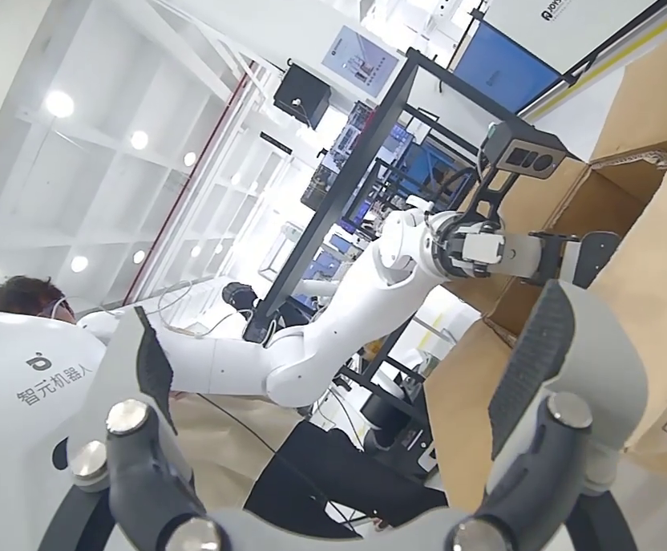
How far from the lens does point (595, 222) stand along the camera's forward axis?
482 mm

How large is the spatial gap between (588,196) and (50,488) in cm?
64.4

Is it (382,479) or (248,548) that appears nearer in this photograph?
(248,548)

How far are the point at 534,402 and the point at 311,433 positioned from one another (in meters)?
1.153

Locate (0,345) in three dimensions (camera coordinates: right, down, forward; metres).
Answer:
(-0.302, 0.064, 0.358)

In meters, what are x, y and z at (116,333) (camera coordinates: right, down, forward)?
(-0.057, 0.016, 0.105)

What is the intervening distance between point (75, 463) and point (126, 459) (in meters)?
0.015

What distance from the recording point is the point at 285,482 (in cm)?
98.1

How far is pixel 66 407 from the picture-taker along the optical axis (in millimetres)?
354

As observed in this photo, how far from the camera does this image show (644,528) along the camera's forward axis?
312 millimetres

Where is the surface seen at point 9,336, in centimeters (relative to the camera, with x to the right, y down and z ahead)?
(-30.6, 5.9, 37.4)

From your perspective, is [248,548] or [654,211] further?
[654,211]

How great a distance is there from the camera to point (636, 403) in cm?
7.1

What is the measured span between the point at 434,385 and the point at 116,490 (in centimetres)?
46.9

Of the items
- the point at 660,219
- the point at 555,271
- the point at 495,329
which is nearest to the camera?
the point at 660,219

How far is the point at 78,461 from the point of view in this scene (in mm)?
77

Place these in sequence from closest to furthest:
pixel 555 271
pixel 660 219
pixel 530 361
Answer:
pixel 530 361 < pixel 660 219 < pixel 555 271

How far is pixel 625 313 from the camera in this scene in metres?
0.258

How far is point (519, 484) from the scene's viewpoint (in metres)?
0.063

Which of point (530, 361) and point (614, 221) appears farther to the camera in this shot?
point (614, 221)

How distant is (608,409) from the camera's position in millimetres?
72

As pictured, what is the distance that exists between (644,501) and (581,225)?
317mm

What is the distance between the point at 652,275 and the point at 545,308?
9.03 inches
